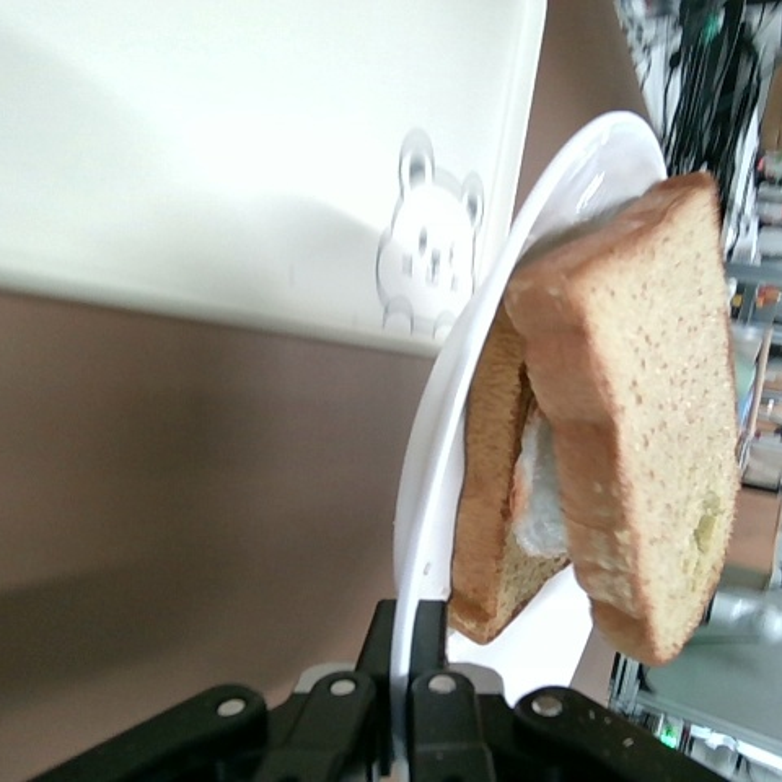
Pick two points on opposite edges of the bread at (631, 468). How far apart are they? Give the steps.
Actual size ~ 12.4 cm
Edge pixels: (608, 224), (651, 663)
Size in the image = sqrt((651 - 608)**2 + (663 - 224)**2) = 441 px
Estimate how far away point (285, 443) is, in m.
0.280
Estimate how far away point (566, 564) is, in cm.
22.5
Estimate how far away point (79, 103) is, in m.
0.174
